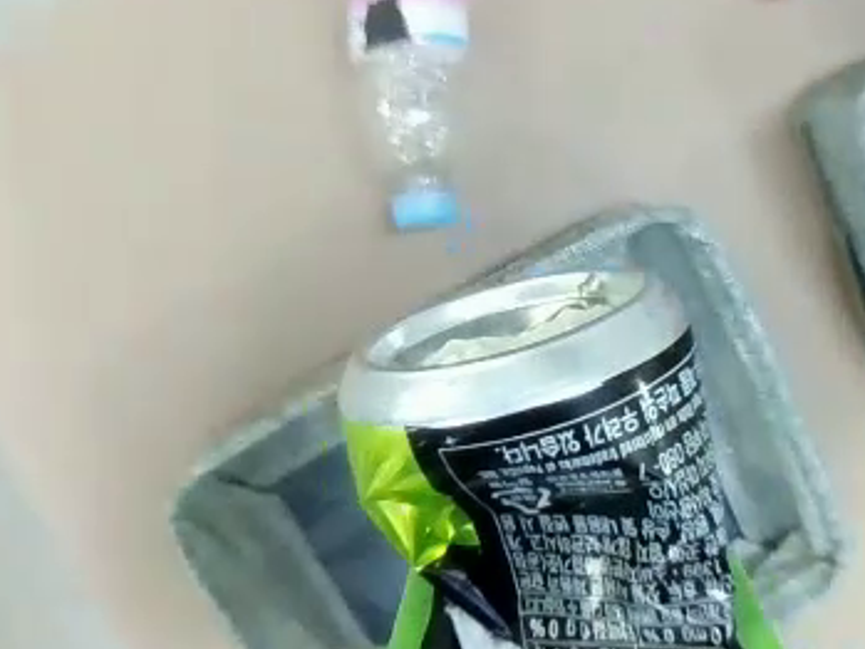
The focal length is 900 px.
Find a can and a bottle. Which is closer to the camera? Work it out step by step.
Can: at (529, 437), depth ~ 11.3 cm
Bottle: at (407, 8), depth ~ 39.4 cm
Compare the depths: 11.3 < 39.4
Closer: can
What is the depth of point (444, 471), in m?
0.116
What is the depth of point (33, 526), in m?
1.296
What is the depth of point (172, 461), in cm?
46.5
